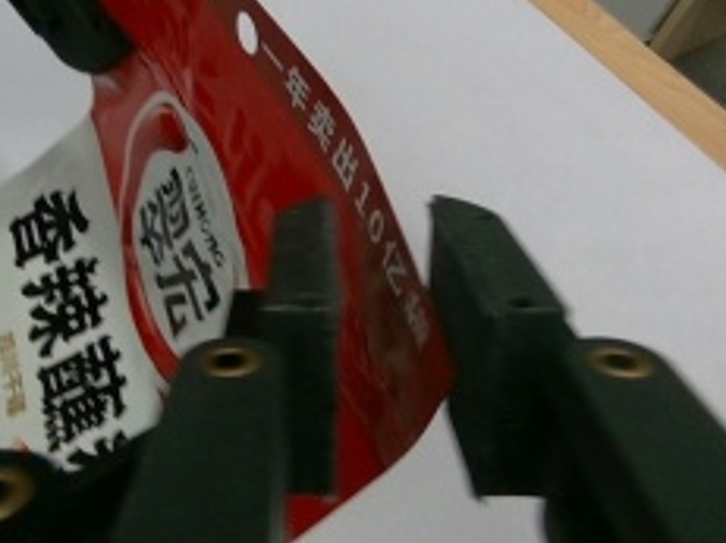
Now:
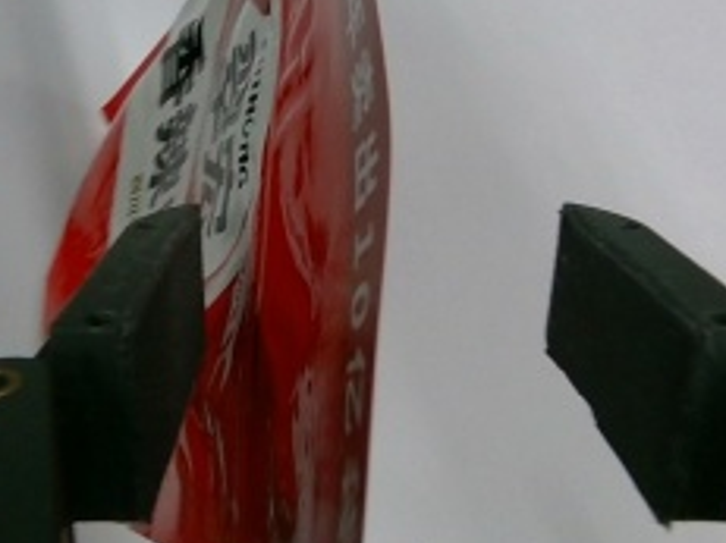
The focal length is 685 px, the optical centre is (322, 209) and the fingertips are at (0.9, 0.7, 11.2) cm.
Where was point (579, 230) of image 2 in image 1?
[438, 221]
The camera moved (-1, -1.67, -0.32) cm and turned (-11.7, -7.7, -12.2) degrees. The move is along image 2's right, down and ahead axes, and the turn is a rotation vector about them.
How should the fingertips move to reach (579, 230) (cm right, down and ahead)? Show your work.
In image 1: (438, 221)
Lens distortion: small
Corrected for the turn = (438, 221) rotated by (11.7, 7.7, 12.2) degrees = (547, 114)
Shift in y = 114 - 230 = -116 px
Pixels from centre = 114 - 209 = -95 px
Depth = (focal length * move down - pixels from centre * move ahead) / shift = (685 * (-1.67) - (-95) * (-0.32)) / (-116) = (-1143.95 - 30.4) / (-116) = -1174.35 / (-116) = 10.1 cm
Right of the camera = (x - centre x) * depth / focal length = (579 - 322) * 10.1 / 685 = 3.8 cm
Down from the camera = (y - centre y) * depth / focal length = (230 - 209) * 10.1 / 685 = 0.3 cm
Offset = (right, down, depth) - fingertips = (3.8, 0.3, 10.1) - (0.9, 0.7, 11.2) = (2.9, -0.4, -1.1) cm
Between the fingers? maybe
